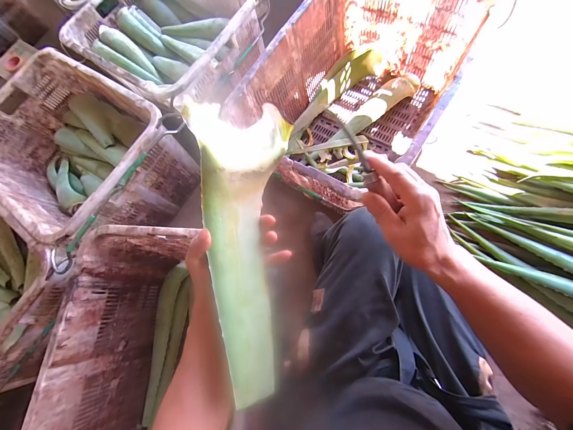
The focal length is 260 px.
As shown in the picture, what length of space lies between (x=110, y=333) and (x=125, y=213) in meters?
0.354

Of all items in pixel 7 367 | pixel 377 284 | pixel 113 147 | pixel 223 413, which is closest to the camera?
pixel 223 413

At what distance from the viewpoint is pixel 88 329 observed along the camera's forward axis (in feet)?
2.132

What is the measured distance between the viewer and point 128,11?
1046 mm

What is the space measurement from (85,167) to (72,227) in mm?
415

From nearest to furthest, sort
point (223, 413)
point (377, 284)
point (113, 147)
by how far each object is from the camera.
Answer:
point (223, 413) < point (377, 284) < point (113, 147)

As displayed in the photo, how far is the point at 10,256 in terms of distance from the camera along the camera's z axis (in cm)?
90.7

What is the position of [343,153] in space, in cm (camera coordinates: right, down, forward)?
(21.1, -22.8, 95.1)

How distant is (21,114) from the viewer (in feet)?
3.327

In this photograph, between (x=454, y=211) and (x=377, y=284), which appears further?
(x=454, y=211)

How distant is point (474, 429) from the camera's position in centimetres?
35.8

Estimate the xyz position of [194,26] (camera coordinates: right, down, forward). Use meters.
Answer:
(-0.331, -0.680, 0.929)

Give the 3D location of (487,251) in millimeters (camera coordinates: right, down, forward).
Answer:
(601, 108, 771)

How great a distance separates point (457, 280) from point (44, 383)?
818mm

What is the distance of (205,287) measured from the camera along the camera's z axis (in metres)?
0.319

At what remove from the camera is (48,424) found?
0.566 metres

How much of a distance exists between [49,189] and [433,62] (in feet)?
5.108

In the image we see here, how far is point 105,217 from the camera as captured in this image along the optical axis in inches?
30.84

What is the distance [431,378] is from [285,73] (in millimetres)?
852

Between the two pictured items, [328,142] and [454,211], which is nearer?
[454,211]

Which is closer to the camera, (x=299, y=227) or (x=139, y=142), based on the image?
(x=139, y=142)

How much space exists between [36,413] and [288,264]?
706mm

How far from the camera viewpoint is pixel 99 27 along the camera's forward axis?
1066 millimetres
